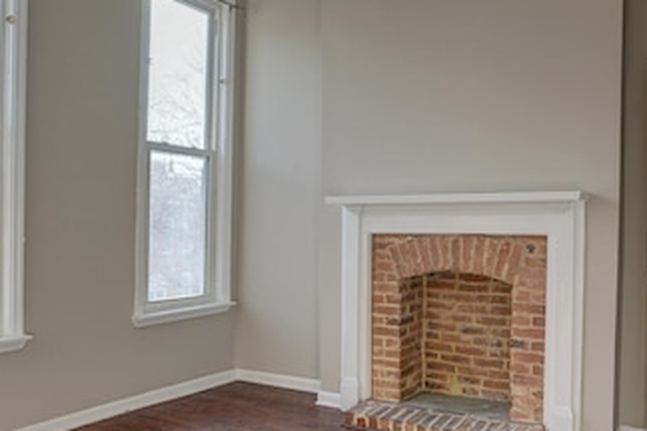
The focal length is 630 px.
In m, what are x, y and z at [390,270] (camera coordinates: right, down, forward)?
(0.44, 0.36, 4.09)

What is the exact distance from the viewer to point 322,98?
4.46 meters

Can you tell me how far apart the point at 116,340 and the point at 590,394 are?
9.54 ft

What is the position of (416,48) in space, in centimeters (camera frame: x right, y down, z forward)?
(60, -106, 406)

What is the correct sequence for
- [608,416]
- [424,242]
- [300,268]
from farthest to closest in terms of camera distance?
[300,268] > [424,242] > [608,416]

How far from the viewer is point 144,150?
4.33 meters

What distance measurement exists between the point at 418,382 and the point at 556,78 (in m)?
2.20

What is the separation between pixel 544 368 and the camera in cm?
352

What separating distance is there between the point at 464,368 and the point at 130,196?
250 centimetres

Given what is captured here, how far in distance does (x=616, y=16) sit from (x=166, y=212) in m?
3.11

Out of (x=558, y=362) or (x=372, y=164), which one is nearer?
(x=558, y=362)

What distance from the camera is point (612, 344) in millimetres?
3353

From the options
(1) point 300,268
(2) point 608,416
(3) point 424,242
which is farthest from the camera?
(1) point 300,268

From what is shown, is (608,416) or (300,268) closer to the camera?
(608,416)

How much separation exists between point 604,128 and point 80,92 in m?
3.04

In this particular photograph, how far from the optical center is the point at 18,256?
11.7 feet

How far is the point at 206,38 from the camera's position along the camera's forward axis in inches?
191

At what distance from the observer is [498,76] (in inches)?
148

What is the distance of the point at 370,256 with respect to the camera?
13.6 ft

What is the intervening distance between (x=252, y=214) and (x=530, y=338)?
2380mm

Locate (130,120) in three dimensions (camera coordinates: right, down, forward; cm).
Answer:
(-123, -60, 423)

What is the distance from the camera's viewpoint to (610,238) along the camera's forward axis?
3372 mm
